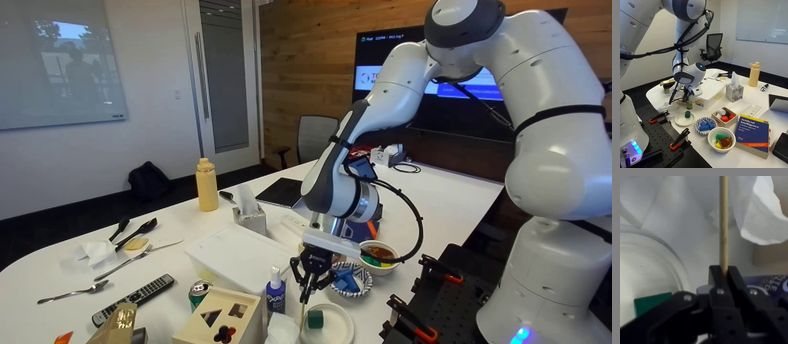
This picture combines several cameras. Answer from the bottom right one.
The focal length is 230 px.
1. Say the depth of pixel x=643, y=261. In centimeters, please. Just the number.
27.1
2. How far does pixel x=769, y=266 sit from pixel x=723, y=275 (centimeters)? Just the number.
17.3
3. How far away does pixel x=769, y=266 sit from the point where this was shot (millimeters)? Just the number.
311
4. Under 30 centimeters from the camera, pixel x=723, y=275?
Yes.
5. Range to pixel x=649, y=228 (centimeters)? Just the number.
28.3
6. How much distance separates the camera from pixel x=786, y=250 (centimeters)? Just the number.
28.1
